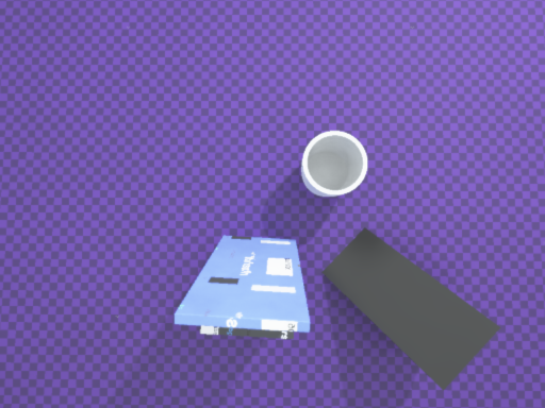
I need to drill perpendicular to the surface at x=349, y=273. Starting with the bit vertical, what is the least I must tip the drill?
About 38°
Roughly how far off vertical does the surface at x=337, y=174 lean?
About 90°
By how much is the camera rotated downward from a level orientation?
About 86°
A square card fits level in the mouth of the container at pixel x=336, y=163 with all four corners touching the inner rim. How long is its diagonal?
About 0.052 m
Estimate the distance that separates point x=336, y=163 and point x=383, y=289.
About 0.139 m
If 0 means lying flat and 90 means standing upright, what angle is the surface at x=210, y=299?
About 76°
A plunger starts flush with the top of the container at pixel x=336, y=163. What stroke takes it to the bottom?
About 0.052 m
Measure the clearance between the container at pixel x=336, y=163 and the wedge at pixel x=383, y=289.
About 0.047 m
